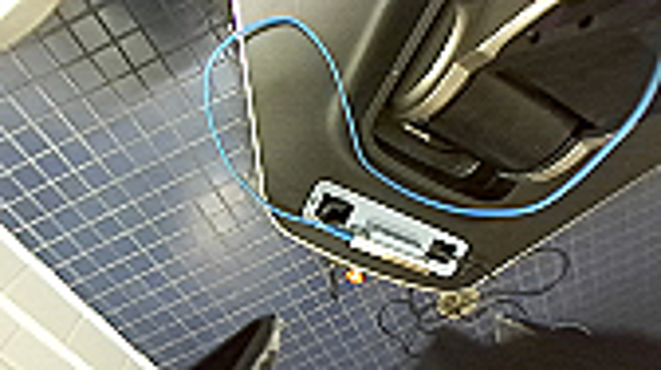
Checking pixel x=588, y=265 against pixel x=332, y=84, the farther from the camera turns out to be pixel x=588, y=265.
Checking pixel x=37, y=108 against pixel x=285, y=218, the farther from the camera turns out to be pixel x=37, y=108.
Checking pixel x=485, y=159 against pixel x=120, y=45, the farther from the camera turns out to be pixel x=120, y=45.
